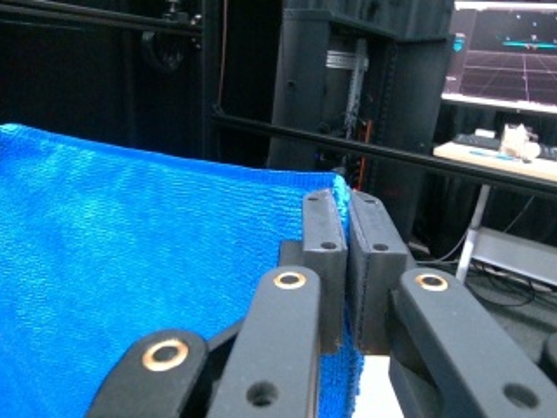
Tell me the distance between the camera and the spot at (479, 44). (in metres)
about 1.34 meters
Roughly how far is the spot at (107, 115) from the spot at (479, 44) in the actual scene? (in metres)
about 1.36 meters
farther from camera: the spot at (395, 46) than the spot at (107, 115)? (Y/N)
Y
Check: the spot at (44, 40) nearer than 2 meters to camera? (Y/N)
Y
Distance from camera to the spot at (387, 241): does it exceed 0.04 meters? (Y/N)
Y
